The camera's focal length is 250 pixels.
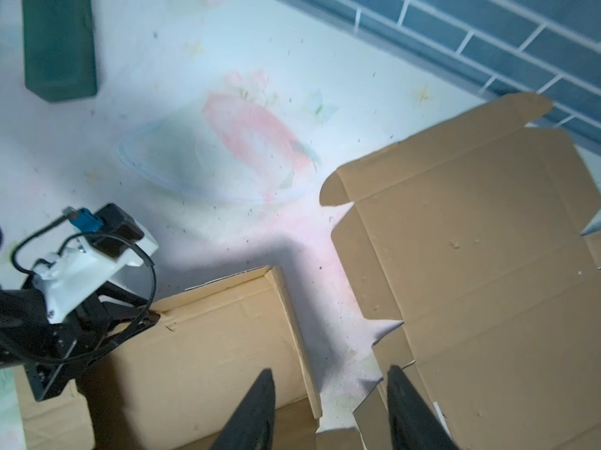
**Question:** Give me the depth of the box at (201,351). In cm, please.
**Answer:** 33.1

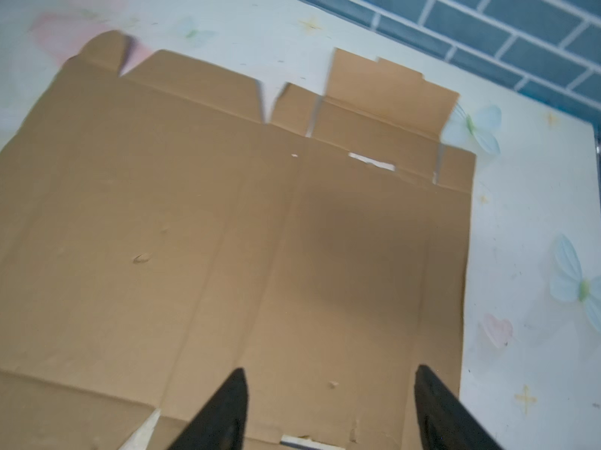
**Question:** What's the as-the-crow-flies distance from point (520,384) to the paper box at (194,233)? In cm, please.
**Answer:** 36.8

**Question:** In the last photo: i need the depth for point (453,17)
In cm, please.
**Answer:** 34.6

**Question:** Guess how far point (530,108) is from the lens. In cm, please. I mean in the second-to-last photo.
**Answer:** 33.4

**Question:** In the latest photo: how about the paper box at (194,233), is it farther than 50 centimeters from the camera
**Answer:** No

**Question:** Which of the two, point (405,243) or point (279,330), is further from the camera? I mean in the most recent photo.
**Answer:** point (405,243)

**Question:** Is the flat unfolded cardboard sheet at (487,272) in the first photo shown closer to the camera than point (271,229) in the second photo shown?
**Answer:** No

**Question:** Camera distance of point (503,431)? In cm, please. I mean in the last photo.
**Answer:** 22.5

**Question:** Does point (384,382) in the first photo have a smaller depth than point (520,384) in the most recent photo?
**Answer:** No

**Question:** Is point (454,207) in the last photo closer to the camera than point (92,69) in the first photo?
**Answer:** Yes

